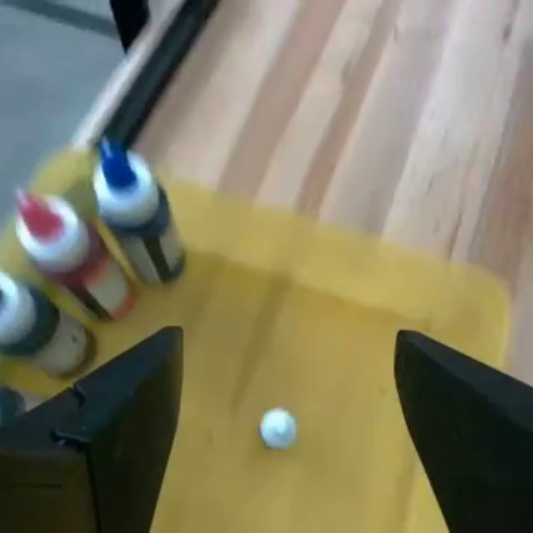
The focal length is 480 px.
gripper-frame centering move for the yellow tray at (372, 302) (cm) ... 6.2 to the right, 6.5 down
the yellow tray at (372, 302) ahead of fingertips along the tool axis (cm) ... 17.8
